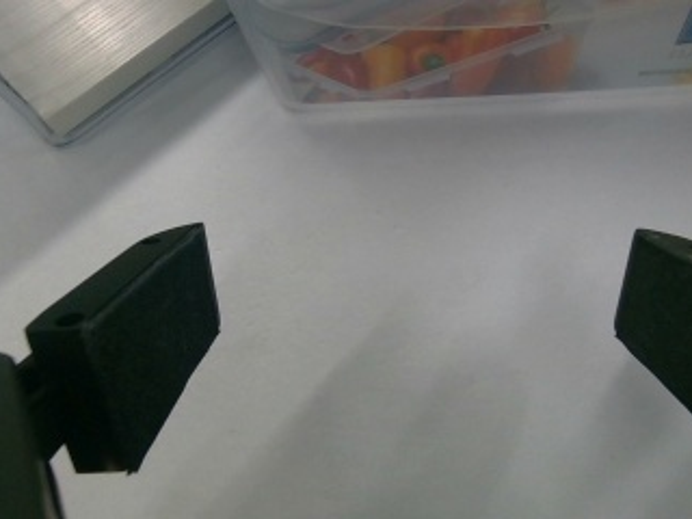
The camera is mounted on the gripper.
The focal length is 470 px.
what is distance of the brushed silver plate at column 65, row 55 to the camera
22.3 centimeters

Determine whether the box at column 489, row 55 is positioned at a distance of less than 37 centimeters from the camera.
yes

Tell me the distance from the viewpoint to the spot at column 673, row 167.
14.0 centimeters

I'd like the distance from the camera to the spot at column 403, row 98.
17.4 centimeters

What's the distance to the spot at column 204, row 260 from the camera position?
9.6 centimeters

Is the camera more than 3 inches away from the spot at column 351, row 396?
yes

